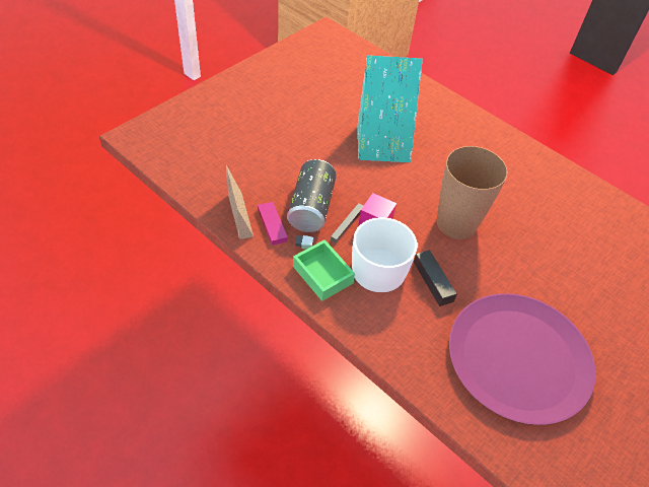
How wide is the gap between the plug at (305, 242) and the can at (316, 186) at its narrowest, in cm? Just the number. 1.4
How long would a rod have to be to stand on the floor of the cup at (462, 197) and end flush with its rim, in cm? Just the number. 13.8
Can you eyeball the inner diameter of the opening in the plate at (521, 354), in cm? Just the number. 21.7
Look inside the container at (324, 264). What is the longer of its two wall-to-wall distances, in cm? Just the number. 7.3
